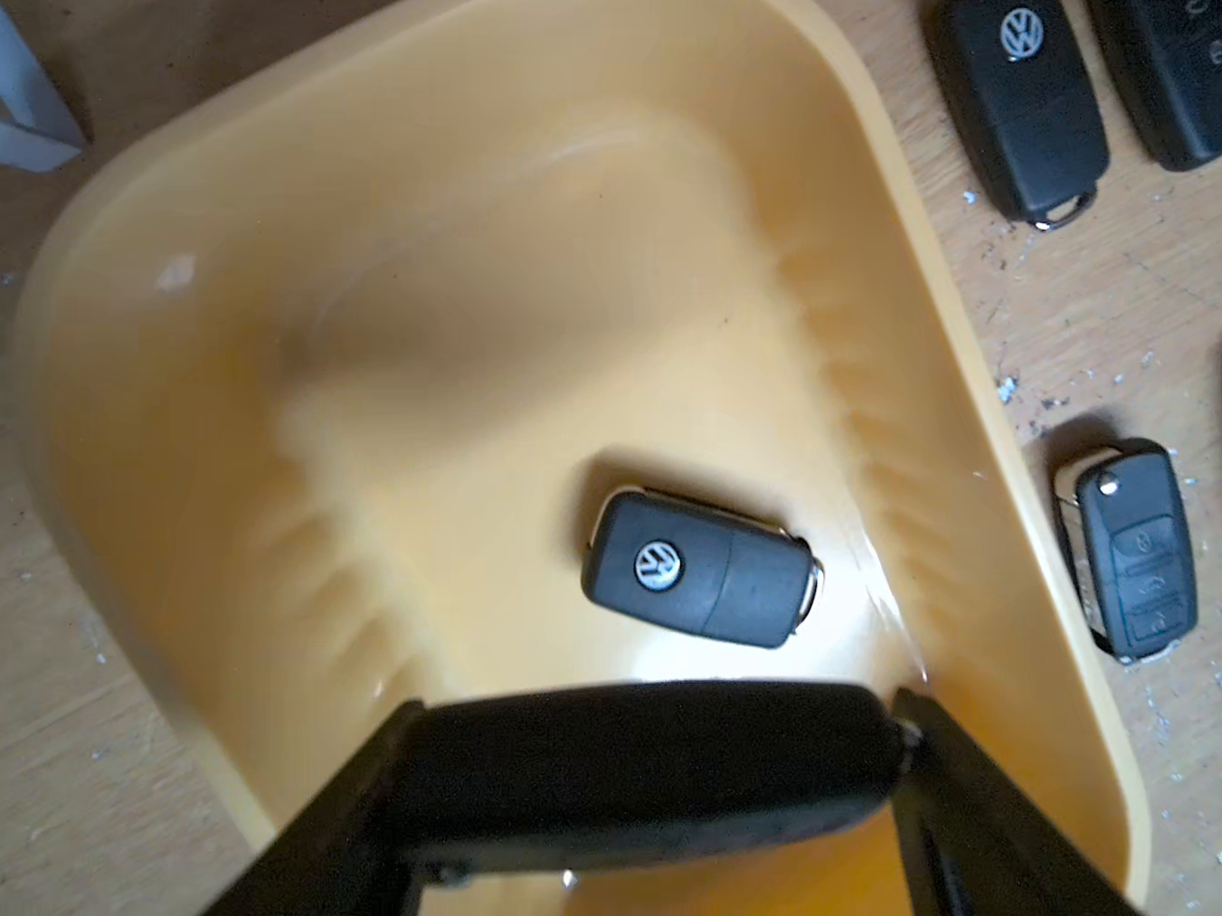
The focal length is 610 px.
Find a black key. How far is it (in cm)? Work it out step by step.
Pixel: (1122, 513)
Edges: (1106, 447), (1154, 653)
Span in pixels = sqrt((1154 - 1106)^2 + (653 - 447)^2) = 212 px
Physical span ≈ 6.6 cm
Depth = focal length * physical span / span in pixels = 610 * 6.6 / 212 = 19.0 cm
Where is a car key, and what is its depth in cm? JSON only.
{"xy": [1165, 0], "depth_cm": 17.1}
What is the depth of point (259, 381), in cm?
15.7
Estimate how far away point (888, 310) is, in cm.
13.2
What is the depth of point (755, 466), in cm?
18.1
